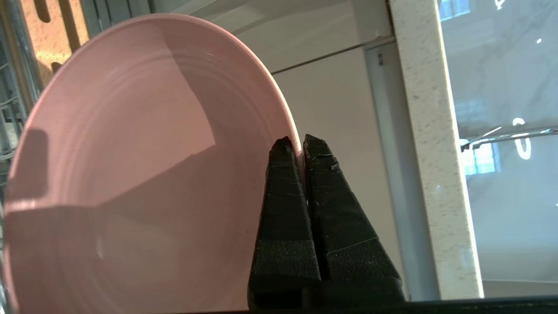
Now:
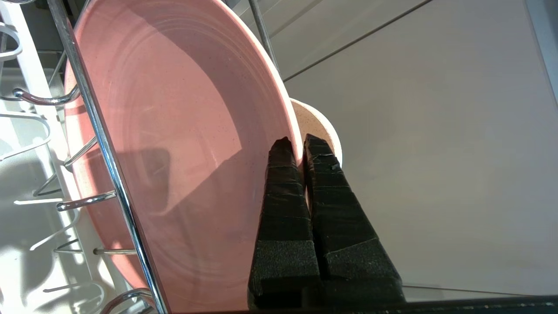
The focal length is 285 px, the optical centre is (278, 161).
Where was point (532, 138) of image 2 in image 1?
[364, 181]
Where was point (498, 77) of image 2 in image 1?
[346, 133]
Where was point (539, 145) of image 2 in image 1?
[367, 187]
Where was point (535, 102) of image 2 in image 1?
[366, 155]
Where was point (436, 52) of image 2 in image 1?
[308, 105]
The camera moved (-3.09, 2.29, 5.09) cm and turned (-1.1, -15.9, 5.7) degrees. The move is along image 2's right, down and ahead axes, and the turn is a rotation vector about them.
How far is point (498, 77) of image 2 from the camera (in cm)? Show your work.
In image 1: (346, 133)
Lens distortion: small
With the camera's turn undone = (346, 133) rotated by (1.1, 15.9, -5.7) degrees = (434, 112)
Disparity in x = 434 - 498 = -64 px
Pixels from centre = 434 - 278 = 156 px
Depth = (focal length * move right - pixels from centre * move ahead) / disparity = (285 * (-3.09) - 156 * 5.09) / (-64) = (-880.65 - 794.04) / (-64) = -1674.69 / (-64) = 26.2 cm
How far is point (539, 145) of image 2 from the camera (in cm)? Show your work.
In image 1: (367, 187)
Lens distortion: small
With the camera's turn undone = (367, 187) rotated by (1.1, 15.9, -5.7) degrees = (467, 170)
Disparity in x = 467 - 539 = -72 px
Pixels from centre = 467 - 278 = 189 px
Depth = (focal length * move right - pixels from centre * move ahead) / disparity = (285 * (-3.09) - 189 * 5.09) / (-72) = (-880.65 - 962.01) / (-72) = -1842.66 / (-72) = 25.6 cm
